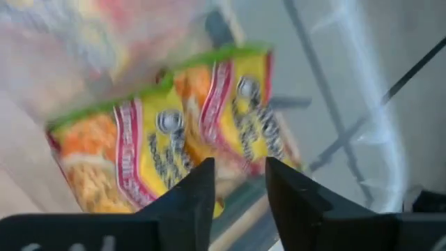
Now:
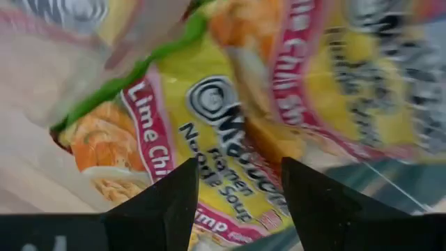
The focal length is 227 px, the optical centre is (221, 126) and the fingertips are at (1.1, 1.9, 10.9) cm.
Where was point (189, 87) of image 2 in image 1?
[159, 113]
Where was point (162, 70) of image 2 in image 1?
[143, 101]
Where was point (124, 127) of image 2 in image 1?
[109, 131]
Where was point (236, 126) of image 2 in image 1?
[182, 140]
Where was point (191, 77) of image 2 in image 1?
[161, 108]
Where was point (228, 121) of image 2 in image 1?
[178, 136]
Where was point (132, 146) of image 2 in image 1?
[112, 144]
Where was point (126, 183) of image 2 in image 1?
[98, 171]
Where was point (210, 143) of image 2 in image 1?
[165, 148]
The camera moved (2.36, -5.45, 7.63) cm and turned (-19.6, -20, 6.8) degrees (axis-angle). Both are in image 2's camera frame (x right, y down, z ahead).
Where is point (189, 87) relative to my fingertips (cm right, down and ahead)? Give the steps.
Same point in image 1: (159, 113)
Lens distortion: small
With the camera's turn undone = (159, 113) rotated by (19.6, 20, -6.8) degrees = (233, 35)
Parallax in y = 35 - 87 = -52 px
Pixels from centre = 35 - 126 = -91 px
Depth = (focal length × move down - pixels from centre × move ahead) / parallax = (227 × (-5.45) - (-91) × 7.63) / (-52) = (-1237.15 - (-694.33)) / (-52) = -542.82 / (-52) = 10.4 cm
Right of the camera = (x - centre x) × depth / focal length = (189 - 221) × 10.4 / 227 = -1.5 cm
Down from the camera = (y - centre y) × depth / focal length = (87 - 126) × 10.4 / 227 = -1.8 cm
Offset = (right, down, depth) - fingertips = (-1.5, -1.8, 10.4) - (1.1, 1.9, 10.9) = (-2.6, -3.7, -0.5) cm
Between the fingers? no
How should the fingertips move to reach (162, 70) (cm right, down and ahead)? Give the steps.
Same point in image 1: (143, 101)
Lens distortion: small
With the camera's turn undone = (143, 101) rotated by (19.6, 20, -6.8) degrees = (215, 25)
Parallax in x = 215 - 162 = 53 px
Pixels from centre = 215 - 221 = -6 px
Depth = (focal length × move right - pixels from centre × move ahead) / parallax = (227 × 2.36 - (-6) × 7.63) / 53 = (535.72 - (-45.78)) / 53 = 581.5 / 53 = 11.0 cm
Right of the camera = (x - centre x) × depth / focal length = (162 - 221) × 11.0 / 227 = -2.9 cm
Down from the camera = (y - centre y) × depth / focal length = (70 - 126) × 11.0 / 227 = -2.7 cm
Offset = (right, down, depth) - fingertips = (-2.9, -2.7, 11.0) - (1.1, 1.9, 10.9) = (-4.0, -4.6, 0.1) cm
Between the fingers? no
